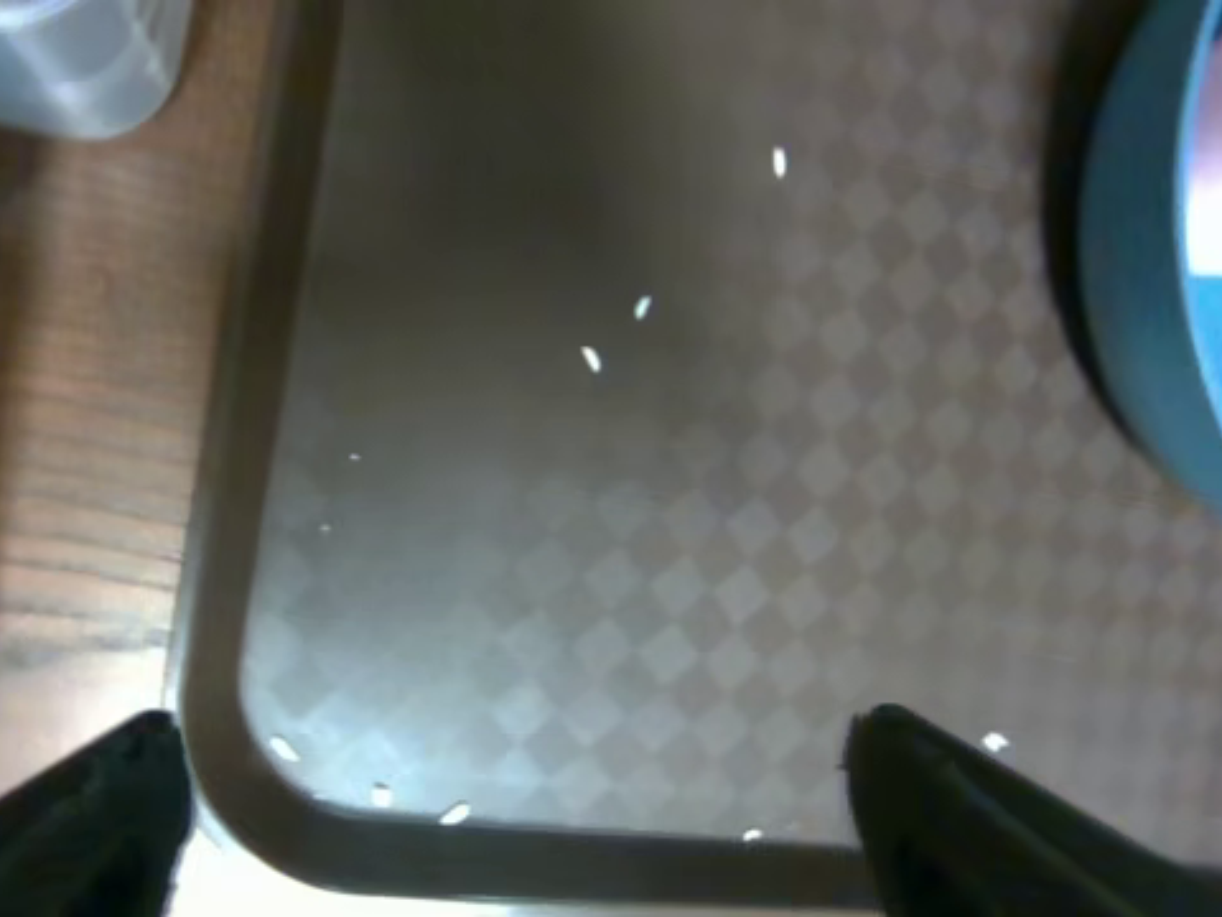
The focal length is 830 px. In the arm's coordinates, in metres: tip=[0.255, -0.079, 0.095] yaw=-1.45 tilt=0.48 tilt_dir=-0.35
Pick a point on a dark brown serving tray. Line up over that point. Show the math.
Dark brown serving tray: pixel (576, 569)
Going straight down, the gripper lands at: (409, 591)
Gap right in the picture: about 0.041 m
Gap up in the picture: about 0.004 m
Picture right, in the arm's axes = (cos(yaw), sin(yaw)) = (cos(-1.45), sin(-1.45)) = (0.121, -0.993)
Picture up, in the arm's axes = (-sin(yaw), cos(yaw)) = (0.993, 0.121)
Move = gap right * picture right + gap up * picture up = 0.041 * (0.121, -0.993) + 0.004 * (0.993, 0.121) = (0.009, -0.040) m
Target = tip + move = (0.255, -0.079) + (0.009, -0.040) = (0.264, -0.119) m
Length of the move = sqrt(0.009^2 + (-0.040)^2) = 0.041 m
Lined up already (within 0.02 m)? 0.041 >= 0.02, so no
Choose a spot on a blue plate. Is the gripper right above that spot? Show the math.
Blue plate: pixel (1164, 352)
Going straight down, the gripper lands at: (409, 591)
Gap right in the picture: about 0.165 m
Gap up in the picture: about 0.057 m
Picture right, in the arm's axes = (cos(yaw), sin(yaw)) = (cos(-1.45), sin(-1.45)) = (0.121, -0.993)
Picture up, in the arm's axes = (-sin(yaw), cos(yaw)) = (0.993, 0.121)
Move = gap right * picture right + gap up * picture up = 0.165 * (0.121, -0.993) + 0.057 * (0.993, 0.121) = (0.077, -0.157) m
Target = tip + move = (0.255, -0.079) + (0.077, -0.157) = (0.332, -0.236) m
Length of the move = sqrt(0.077^2 + (-0.157)^2) = 0.175 m
Lined up (within 0.02 m)? 0.175 >= 0.02, so no
